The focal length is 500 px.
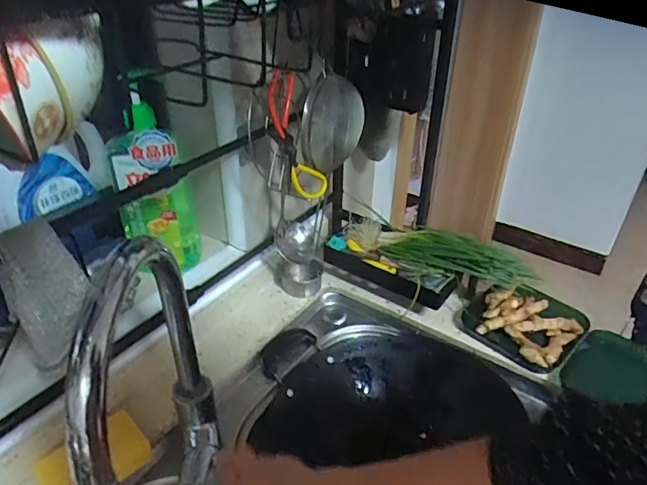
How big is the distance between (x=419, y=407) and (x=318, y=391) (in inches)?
5.79

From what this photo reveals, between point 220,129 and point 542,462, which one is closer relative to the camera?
point 542,462

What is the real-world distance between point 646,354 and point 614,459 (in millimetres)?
512

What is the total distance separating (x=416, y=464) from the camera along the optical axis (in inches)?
15.45

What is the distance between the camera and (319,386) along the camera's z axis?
2.423 feet

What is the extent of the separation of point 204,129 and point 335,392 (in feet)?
1.361

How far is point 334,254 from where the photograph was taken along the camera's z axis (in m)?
0.810

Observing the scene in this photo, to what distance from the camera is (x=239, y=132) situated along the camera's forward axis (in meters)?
0.673

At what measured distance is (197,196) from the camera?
0.701 m

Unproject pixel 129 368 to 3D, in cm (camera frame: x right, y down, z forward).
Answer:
(-24.8, 16.1, 64.3)

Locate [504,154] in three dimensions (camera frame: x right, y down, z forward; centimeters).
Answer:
(67.5, -32.9, 187.8)

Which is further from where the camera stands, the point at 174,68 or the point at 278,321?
the point at 278,321

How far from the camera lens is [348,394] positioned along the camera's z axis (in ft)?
2.440

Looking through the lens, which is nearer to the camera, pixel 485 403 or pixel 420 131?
pixel 485 403

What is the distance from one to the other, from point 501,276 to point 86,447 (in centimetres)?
60.0

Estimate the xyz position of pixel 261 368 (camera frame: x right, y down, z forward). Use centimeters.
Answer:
(-8.9, 18.1, 72.5)

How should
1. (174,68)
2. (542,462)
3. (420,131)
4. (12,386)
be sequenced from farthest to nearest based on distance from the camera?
(420,131) > (174,68) > (12,386) > (542,462)

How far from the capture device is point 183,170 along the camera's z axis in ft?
1.843

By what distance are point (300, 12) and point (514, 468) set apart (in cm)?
55.7

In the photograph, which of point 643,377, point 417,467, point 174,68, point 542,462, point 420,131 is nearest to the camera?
point 542,462

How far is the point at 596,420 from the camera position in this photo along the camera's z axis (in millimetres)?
305

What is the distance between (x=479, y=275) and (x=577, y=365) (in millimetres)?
176

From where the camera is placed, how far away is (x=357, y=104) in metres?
0.736
